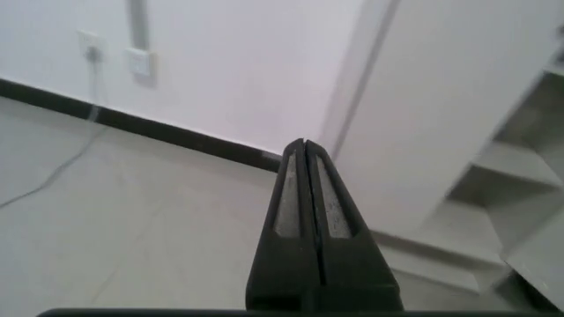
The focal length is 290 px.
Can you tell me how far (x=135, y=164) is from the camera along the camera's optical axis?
0.929 m

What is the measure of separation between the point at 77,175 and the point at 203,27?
1.895 feet

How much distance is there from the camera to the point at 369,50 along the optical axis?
490 millimetres

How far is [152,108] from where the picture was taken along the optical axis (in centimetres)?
97.3

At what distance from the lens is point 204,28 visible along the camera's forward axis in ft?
2.639

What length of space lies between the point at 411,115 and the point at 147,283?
0.696 m

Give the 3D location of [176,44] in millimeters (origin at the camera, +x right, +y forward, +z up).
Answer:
(-304, 840, 346)

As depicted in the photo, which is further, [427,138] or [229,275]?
[229,275]

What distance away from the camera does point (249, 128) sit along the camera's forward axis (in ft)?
3.139

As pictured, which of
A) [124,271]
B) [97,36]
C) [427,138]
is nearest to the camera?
[427,138]

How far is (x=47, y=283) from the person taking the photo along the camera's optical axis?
645 millimetres

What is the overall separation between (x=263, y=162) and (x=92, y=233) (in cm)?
53.9

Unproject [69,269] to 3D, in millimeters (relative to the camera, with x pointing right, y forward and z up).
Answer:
(-497, 671, -254)

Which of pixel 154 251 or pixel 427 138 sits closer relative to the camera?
pixel 427 138

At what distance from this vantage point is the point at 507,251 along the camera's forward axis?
0.747 metres

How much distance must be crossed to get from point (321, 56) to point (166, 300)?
2.396 ft

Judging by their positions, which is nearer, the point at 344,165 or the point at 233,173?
the point at 344,165

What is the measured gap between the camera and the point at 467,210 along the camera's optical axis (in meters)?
0.859

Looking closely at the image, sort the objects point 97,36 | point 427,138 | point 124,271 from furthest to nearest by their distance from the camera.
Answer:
point 97,36
point 124,271
point 427,138

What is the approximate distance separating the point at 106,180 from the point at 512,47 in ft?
3.345

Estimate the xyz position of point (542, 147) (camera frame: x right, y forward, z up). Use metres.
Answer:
(0.667, 0.720, 0.038)

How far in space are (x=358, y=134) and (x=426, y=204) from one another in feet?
0.867

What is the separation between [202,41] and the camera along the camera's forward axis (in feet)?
2.705
